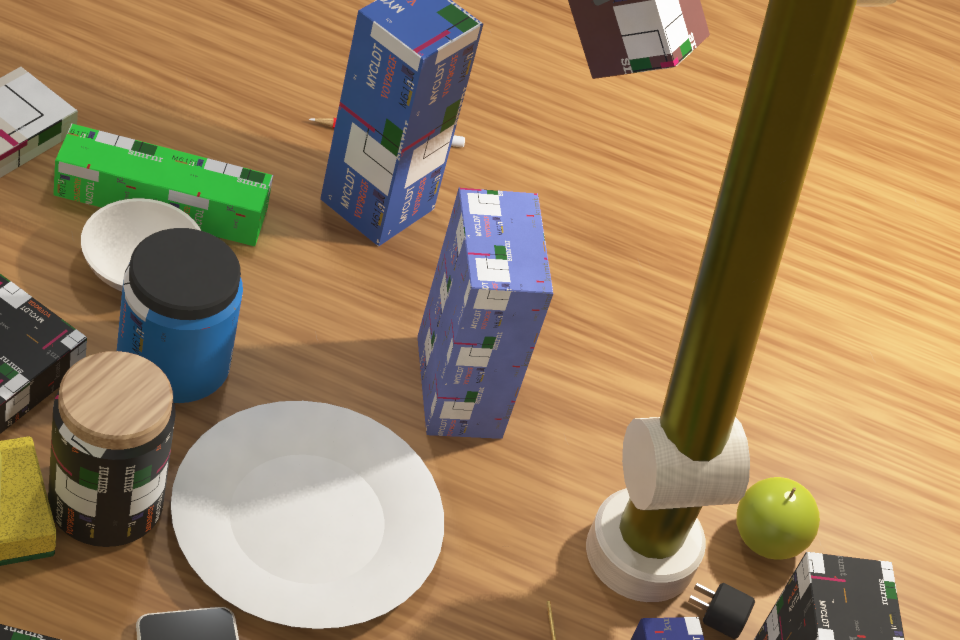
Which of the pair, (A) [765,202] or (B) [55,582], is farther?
(B) [55,582]

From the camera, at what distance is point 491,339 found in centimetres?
138.0

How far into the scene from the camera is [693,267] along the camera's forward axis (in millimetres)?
1643

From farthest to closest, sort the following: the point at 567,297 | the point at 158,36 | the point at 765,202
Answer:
the point at 158,36 → the point at 567,297 → the point at 765,202

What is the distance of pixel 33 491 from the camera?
1.32 m

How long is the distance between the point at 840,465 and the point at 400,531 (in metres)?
0.38

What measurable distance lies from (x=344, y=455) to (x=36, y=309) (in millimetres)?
256

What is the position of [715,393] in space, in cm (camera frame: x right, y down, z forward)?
(15.9, 5.0, 127.1)

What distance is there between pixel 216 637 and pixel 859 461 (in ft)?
1.82

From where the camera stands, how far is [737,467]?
4.316 feet

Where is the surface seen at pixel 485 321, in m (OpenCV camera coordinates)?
(0.004, 0.001, 1.364)

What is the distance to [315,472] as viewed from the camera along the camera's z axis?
141.4 cm

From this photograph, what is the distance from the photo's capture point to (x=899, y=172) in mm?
1782

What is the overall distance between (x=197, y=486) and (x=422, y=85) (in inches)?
13.83

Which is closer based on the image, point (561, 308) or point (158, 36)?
point (561, 308)

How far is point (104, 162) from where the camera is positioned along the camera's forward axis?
152.3cm

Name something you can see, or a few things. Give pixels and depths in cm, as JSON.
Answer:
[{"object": "plug", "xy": [725, 609], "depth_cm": 138.3}]

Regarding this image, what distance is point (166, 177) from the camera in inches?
60.10
